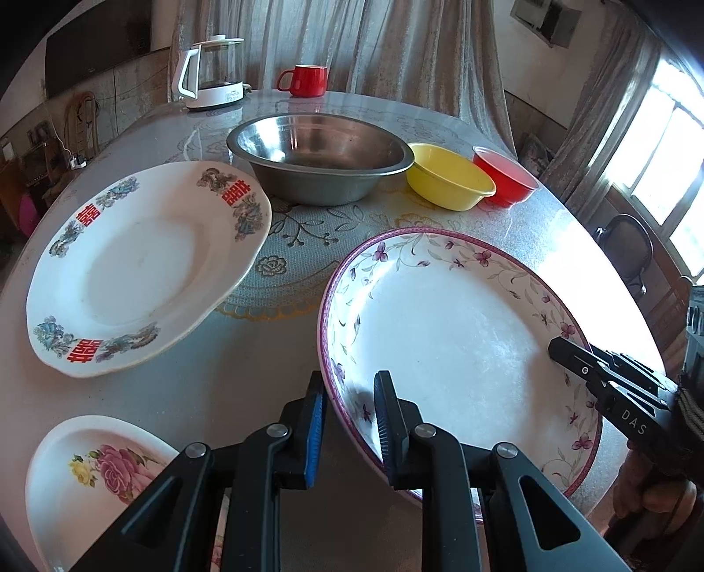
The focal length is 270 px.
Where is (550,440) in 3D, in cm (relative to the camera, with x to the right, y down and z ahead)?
(13.4, 8.9, 12.8)

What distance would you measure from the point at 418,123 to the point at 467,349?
1.894ft

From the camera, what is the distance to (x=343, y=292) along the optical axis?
0.15m

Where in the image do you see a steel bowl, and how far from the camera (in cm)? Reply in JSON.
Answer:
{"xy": [321, 158], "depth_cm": 26.1}

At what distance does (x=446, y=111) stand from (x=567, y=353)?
180.7cm

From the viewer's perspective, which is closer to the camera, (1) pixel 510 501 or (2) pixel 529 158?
(1) pixel 510 501

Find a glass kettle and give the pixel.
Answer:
(211, 70)

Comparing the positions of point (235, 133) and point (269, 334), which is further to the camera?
point (235, 133)

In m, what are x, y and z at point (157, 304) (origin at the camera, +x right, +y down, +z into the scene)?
(-0.121, -0.002, 0.139)

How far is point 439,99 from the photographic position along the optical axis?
1277mm

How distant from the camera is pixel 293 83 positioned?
0.48 m

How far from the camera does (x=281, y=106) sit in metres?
0.43

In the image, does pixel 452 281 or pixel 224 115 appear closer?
pixel 452 281

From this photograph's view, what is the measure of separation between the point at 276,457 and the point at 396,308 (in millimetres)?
121

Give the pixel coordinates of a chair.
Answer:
(629, 251)

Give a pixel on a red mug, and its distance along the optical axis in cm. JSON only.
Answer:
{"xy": [306, 81], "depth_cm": 47.1}

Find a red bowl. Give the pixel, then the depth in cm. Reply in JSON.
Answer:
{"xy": [506, 180], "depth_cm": 27.6}

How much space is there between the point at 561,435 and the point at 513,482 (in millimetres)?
135

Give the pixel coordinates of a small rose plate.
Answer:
[83, 479]

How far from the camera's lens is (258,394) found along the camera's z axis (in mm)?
130

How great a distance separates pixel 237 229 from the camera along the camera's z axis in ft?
0.51

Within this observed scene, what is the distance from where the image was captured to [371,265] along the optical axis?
171 millimetres

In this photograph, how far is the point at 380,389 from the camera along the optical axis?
0.340ft
